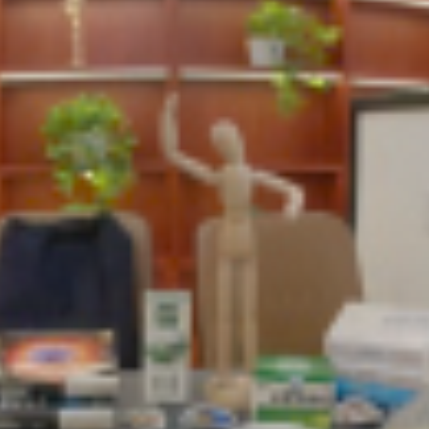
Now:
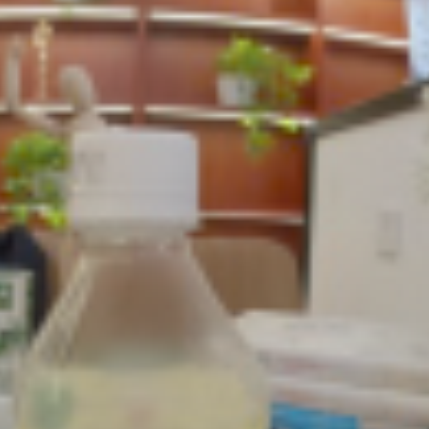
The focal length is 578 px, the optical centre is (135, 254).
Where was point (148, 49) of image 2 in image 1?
[178, 13]
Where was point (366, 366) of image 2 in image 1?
out of view
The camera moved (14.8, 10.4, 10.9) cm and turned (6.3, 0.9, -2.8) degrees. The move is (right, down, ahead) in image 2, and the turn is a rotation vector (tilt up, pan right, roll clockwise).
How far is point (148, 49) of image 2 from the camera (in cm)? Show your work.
In image 1: (178, 13)
Lens distortion: too large to triangulate
Depth by eye ≈ 251.1 cm
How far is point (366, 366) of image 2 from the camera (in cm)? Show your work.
In image 1: out of view, so can't triangulate
Depth by eye ≈ 46.1 cm
